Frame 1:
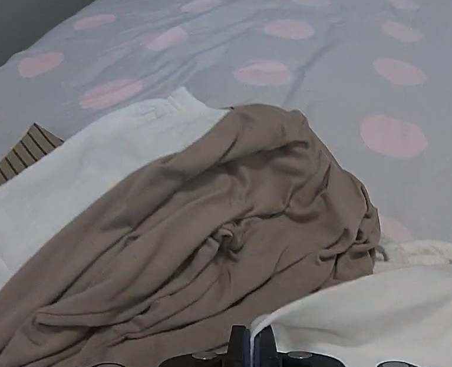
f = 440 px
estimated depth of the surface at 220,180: 27.5 centimeters
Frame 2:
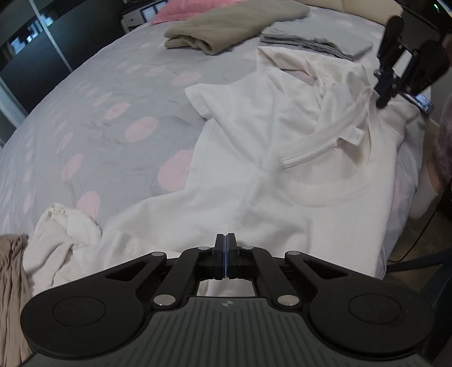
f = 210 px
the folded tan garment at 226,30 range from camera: 47.1 centimeters
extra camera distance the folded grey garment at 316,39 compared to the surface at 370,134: 16.4 centimeters
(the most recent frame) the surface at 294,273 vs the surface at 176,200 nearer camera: the surface at 294,273
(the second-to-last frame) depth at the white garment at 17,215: 29.7 centimeters
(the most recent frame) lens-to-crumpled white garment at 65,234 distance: 24.9 centimeters
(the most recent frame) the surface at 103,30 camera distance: 147.4 centimeters
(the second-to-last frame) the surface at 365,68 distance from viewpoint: 55.2 centimeters
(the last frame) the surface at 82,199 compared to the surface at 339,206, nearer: the surface at 339,206
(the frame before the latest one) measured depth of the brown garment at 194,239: 24.3 centimeters
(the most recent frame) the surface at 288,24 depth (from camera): 48.7 centimeters
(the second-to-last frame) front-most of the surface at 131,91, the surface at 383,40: the surface at 131,91
